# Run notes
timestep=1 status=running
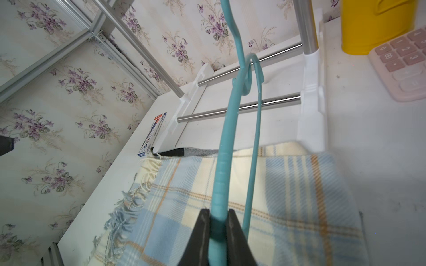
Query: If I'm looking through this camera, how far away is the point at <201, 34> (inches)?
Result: about 21.8 inches
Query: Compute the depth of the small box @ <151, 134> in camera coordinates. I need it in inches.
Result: about 22.1 inches
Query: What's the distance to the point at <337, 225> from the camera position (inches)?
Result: about 5.0 inches
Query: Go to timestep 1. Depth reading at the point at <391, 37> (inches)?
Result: about 9.4 inches
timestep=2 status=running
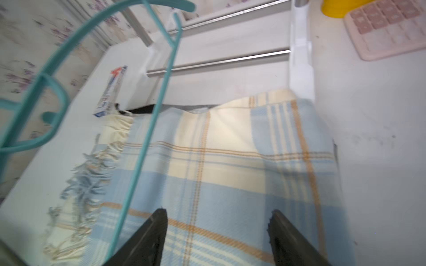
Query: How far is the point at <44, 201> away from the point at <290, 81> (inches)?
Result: about 23.4 inches
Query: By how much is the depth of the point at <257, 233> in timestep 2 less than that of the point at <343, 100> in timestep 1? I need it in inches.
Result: 3.0 inches
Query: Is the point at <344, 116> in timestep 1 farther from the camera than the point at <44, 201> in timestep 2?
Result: no
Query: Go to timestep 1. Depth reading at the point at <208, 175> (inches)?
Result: about 10.4 inches
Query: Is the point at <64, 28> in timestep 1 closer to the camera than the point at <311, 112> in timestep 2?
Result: no
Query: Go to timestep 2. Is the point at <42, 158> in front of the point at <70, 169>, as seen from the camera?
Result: no
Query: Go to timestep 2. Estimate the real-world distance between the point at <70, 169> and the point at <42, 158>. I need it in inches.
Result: about 7.0 inches
